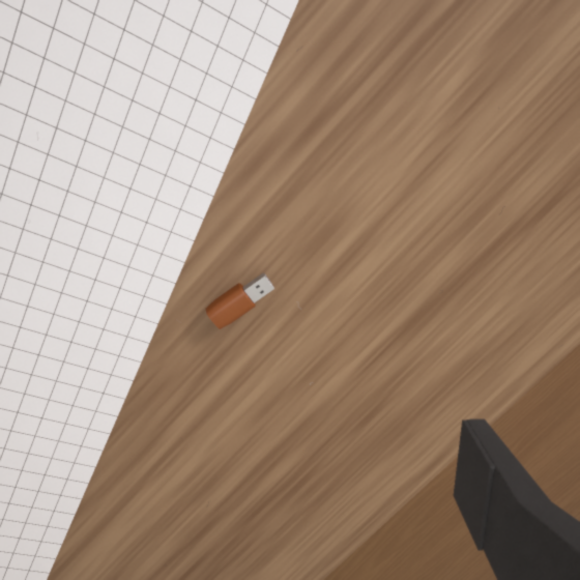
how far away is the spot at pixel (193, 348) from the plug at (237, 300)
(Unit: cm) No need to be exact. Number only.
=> 4
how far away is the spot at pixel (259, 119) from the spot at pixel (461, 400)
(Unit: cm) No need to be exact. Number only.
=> 20
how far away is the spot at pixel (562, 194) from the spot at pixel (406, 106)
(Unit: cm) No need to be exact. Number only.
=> 10
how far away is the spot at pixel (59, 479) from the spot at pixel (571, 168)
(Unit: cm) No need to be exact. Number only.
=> 31
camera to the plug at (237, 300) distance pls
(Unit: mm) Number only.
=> 224
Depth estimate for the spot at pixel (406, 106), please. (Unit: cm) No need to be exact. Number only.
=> 22
